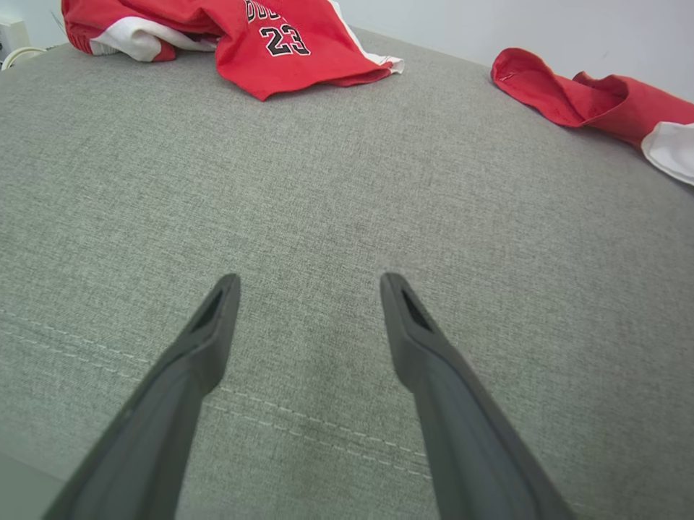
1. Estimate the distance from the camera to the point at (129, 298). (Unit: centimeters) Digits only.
14
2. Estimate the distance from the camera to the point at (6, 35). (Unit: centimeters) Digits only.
58
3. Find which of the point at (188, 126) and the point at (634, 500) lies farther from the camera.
point at (188, 126)
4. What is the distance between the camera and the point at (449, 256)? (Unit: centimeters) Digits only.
18
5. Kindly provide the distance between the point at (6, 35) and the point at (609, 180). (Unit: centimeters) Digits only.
98
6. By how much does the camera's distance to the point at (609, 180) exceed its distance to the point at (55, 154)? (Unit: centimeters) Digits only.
9
